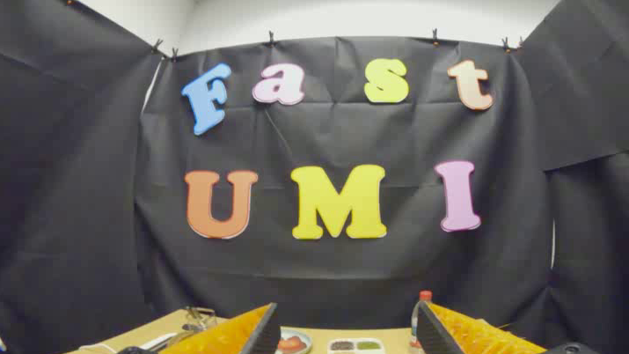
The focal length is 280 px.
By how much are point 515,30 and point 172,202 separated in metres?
2.088

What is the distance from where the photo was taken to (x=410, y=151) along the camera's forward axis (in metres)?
1.070

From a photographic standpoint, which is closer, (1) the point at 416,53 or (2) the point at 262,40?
(1) the point at 416,53

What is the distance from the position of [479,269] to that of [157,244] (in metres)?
1.317

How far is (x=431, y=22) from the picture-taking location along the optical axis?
4.096 feet

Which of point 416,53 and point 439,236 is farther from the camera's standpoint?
point 416,53

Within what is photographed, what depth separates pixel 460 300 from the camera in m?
0.922

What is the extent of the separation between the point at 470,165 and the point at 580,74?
0.659 m

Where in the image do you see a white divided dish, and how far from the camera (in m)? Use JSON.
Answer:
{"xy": [355, 352], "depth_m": 0.637}

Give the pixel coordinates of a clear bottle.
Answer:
[414,344]

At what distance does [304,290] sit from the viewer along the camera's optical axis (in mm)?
997

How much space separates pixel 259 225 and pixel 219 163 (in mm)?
341

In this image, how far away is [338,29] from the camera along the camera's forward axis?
1341 mm

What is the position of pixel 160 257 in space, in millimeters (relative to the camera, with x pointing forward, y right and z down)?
(1031, -670, 380)

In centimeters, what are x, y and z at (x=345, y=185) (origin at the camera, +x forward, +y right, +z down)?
(107.8, 11.7, 3.6)

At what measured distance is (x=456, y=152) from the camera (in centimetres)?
102.4

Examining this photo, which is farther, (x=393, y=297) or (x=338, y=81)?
(x=338, y=81)

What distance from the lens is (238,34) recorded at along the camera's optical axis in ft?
4.850

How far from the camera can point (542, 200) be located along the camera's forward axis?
86.2 centimetres
